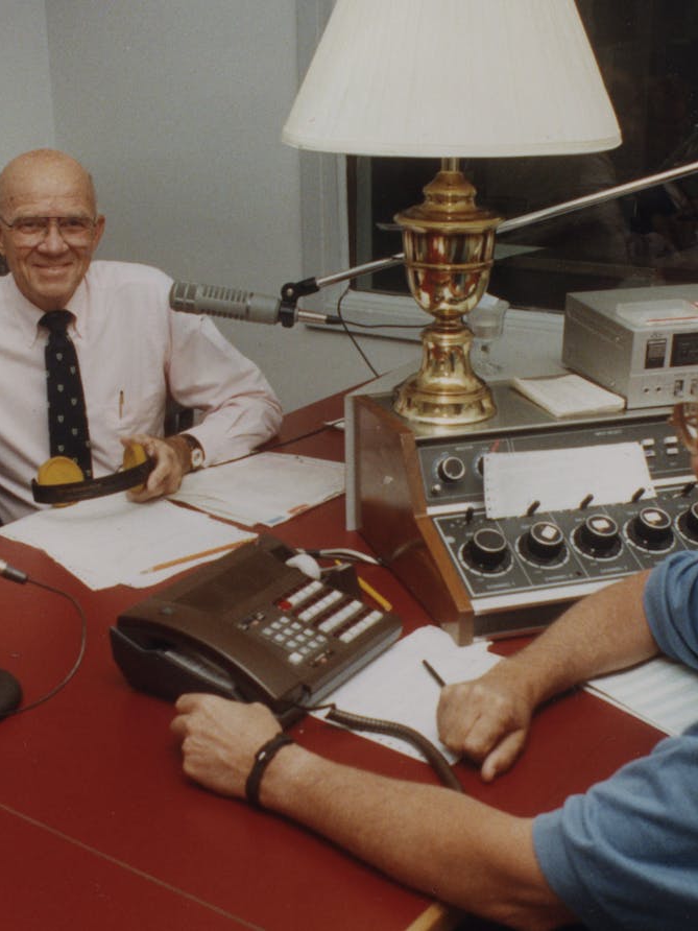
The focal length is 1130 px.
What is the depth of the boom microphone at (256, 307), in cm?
180.3
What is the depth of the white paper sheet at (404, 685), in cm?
129.3
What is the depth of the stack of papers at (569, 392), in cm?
165.0
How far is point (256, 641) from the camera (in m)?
1.273
